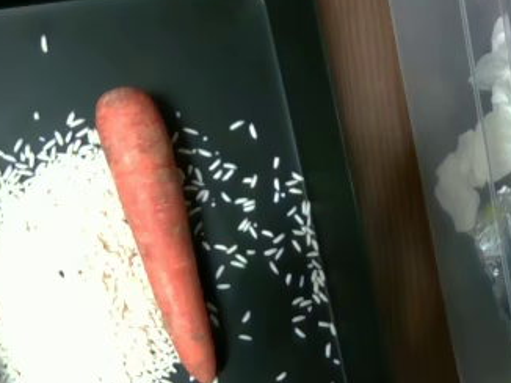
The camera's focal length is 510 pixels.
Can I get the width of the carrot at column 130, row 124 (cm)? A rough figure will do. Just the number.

2

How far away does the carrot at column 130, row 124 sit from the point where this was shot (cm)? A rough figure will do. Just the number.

22

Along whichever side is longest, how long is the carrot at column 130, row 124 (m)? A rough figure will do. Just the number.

0.14

